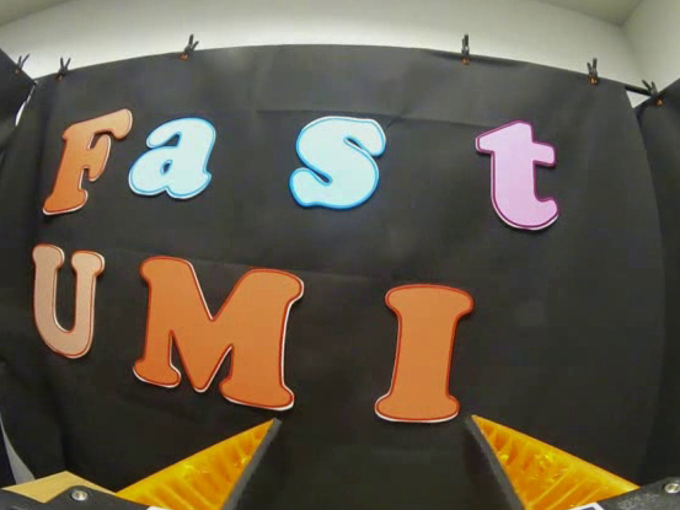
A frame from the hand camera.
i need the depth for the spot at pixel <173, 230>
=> The spot at pixel <173, 230> sits about 79.1cm away.
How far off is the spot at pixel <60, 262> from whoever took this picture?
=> 77.9cm or so.
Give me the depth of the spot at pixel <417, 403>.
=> About 67.3cm.
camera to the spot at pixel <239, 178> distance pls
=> Approximately 81.3cm.
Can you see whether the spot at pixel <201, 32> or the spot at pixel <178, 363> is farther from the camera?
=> I'd go with the spot at pixel <201, 32>.
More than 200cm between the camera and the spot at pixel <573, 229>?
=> no
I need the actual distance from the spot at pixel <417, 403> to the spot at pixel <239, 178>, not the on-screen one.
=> ~63.1cm
